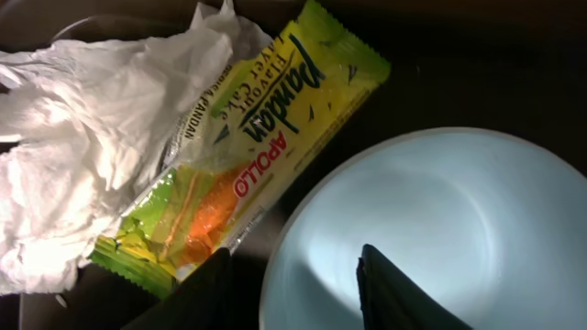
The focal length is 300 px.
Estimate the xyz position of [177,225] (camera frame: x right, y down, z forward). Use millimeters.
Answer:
(-44, 24, 116)

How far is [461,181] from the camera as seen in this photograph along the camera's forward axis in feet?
0.403

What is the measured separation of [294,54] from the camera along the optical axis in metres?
0.116

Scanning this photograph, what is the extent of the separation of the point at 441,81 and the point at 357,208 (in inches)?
2.78

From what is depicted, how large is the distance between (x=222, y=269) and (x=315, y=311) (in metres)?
0.065

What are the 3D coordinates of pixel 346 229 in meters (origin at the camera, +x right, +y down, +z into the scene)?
(0.025, 0.029, 0.133)

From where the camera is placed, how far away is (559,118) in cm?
13.9

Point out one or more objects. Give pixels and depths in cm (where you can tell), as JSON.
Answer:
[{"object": "small light-blue bowl", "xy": [431, 229], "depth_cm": 13.6}, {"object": "yellow-green-orange snack wrapper", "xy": [248, 156], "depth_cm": 11.5}, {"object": "crumpled white tissue", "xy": [83, 137]}]

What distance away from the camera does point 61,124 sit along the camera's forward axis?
0.125m

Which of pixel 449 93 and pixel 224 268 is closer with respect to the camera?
pixel 224 268

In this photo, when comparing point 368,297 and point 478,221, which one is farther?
point 478,221

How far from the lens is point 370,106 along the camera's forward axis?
0.449ft

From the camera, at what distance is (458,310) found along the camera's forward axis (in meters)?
0.139

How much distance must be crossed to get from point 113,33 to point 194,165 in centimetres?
7.8

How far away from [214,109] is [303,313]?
89 millimetres

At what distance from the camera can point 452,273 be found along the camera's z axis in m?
0.139

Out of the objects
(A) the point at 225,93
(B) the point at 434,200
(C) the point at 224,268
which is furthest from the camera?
(B) the point at 434,200

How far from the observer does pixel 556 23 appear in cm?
13.7
